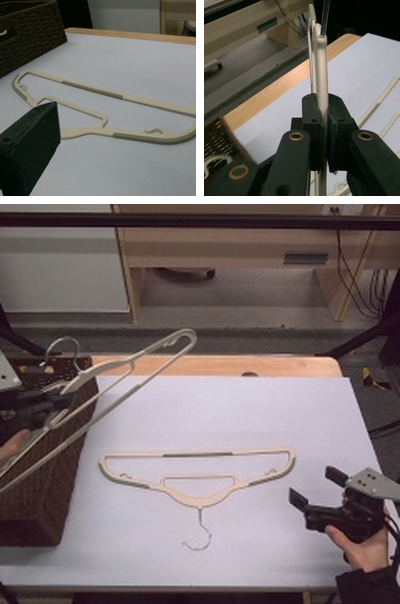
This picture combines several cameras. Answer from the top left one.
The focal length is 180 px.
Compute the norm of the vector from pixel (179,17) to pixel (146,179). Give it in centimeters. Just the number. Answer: 147.7
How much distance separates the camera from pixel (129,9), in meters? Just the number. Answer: 1.509
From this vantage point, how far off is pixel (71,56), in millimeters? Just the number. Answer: 487
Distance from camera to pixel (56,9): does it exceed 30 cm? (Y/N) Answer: Y.
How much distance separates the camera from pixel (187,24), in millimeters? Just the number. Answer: 1728
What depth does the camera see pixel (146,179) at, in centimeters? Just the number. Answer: 18.8
